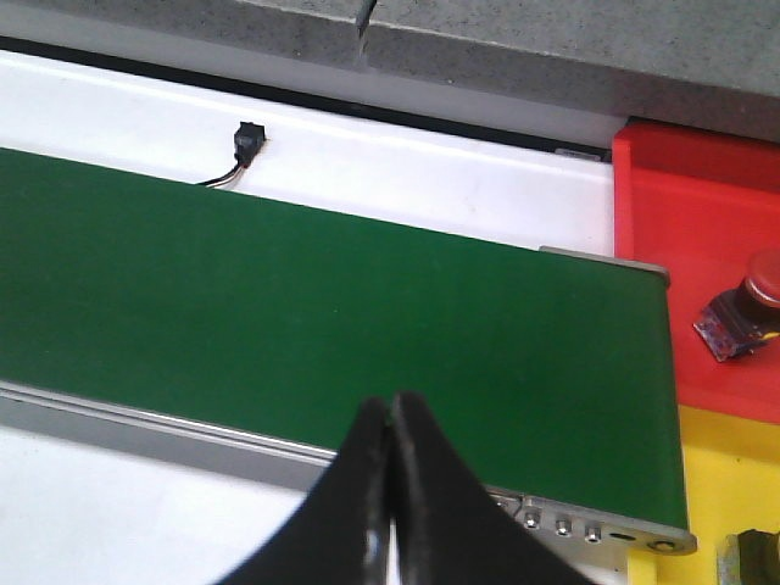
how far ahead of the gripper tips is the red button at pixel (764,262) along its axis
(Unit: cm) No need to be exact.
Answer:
~24cm
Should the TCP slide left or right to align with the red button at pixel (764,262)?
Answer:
right
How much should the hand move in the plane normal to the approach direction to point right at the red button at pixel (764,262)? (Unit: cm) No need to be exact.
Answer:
22cm to the right and 5cm down
